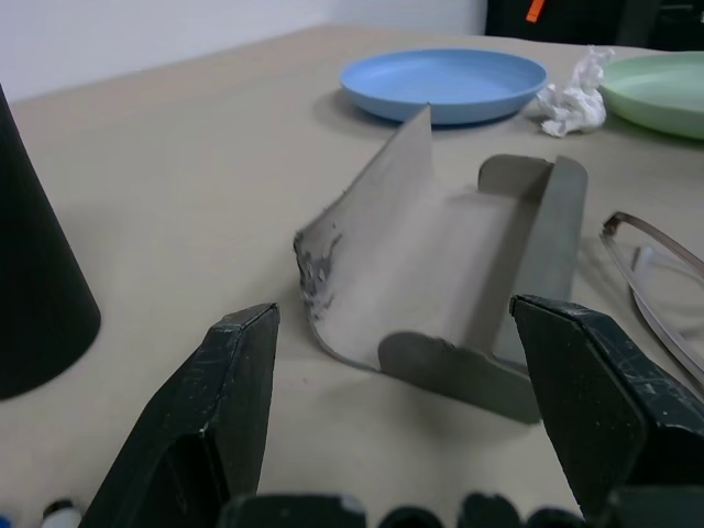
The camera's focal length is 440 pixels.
Would you say point (624, 378) sits under 0.1 m away from the camera? Write 1 for yes and 0 for no.
Answer:
1
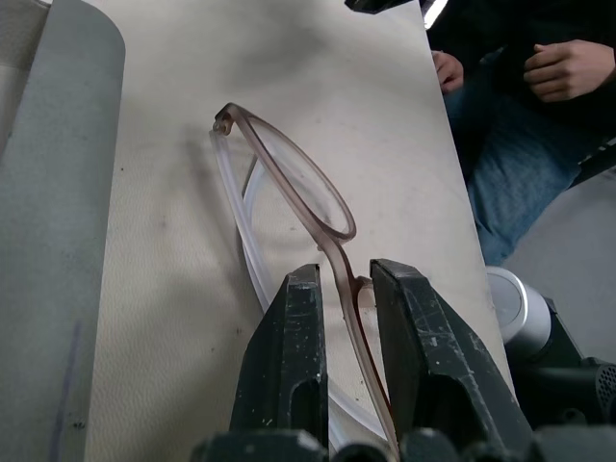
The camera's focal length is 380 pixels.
Would you say point (43, 95) sits under 0.22 m away from the camera? Write 1 for yes and 0 for no.
Answer:
1
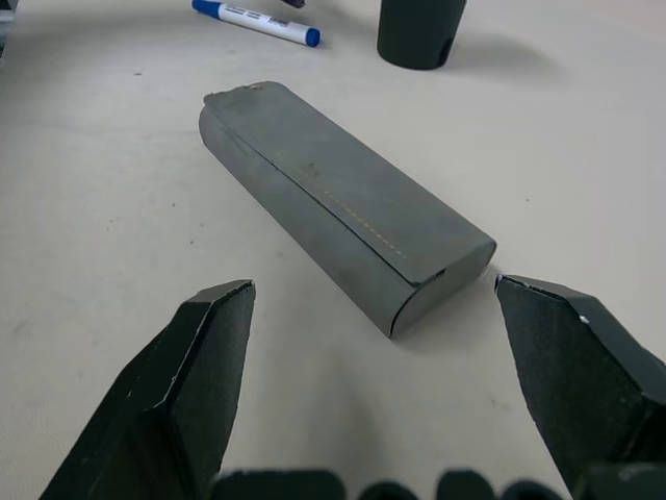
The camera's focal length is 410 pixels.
Would you say point (479, 383) sits under 0.079 m away from the camera? Write 1 for yes and 0 for no.
Answer:
0
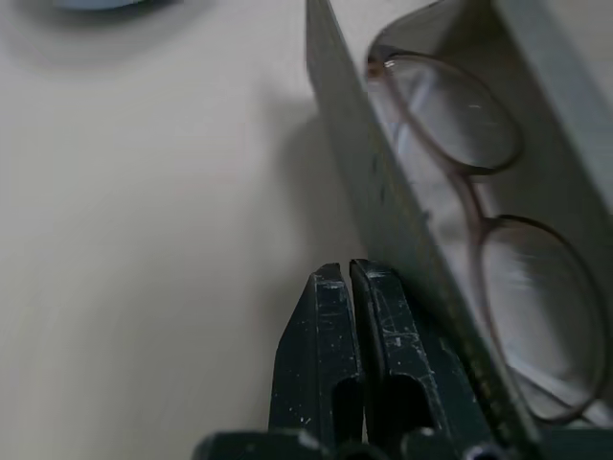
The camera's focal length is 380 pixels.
Would you say point (299, 351) sits under 0.03 m away from the camera? Write 1 for yes and 0 for no.
Answer:
0
